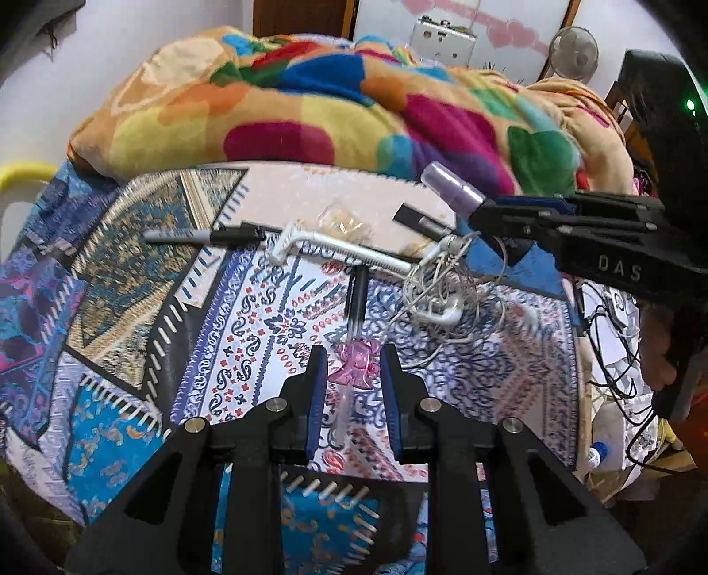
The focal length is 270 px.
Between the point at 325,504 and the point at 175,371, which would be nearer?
the point at 325,504

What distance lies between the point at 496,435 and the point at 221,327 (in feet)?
0.567

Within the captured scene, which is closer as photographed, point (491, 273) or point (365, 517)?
point (365, 517)

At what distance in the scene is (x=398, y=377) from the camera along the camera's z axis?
0.096 meters

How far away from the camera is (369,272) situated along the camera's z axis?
0.206m

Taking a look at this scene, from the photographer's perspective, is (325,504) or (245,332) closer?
(325,504)

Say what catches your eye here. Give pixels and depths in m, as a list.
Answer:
- patchwork bedsheet (275, 336): 0.174 m

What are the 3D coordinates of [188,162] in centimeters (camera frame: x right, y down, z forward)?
(-21.2, -15.7, 27.3)

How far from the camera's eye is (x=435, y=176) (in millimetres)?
160

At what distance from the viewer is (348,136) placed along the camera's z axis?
296 mm

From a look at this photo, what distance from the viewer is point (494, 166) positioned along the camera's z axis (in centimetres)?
29.7

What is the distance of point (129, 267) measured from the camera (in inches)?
7.30

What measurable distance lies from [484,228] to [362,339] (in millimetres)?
106

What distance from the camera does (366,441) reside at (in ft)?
0.484

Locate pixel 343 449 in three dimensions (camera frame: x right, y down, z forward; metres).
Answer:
(-0.007, 0.100, 0.144)

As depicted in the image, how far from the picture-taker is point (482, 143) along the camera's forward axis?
11.87 inches

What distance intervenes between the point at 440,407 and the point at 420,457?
0.018 m

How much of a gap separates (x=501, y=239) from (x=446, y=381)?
101 mm
